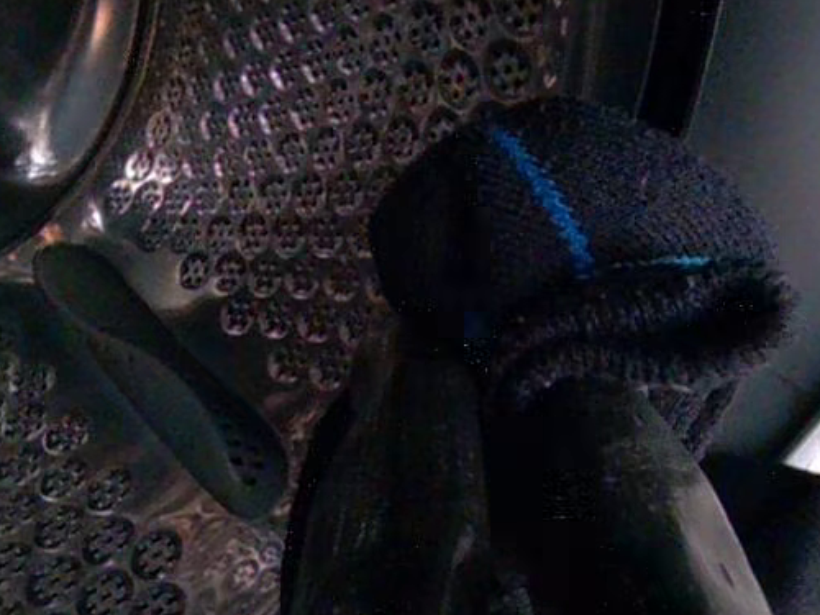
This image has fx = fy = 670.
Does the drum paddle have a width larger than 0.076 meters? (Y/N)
N
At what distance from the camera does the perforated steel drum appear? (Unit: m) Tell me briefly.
Somewhere near 0.404 meters.
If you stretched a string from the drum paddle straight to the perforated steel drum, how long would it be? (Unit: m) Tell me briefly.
approx 0.162 meters
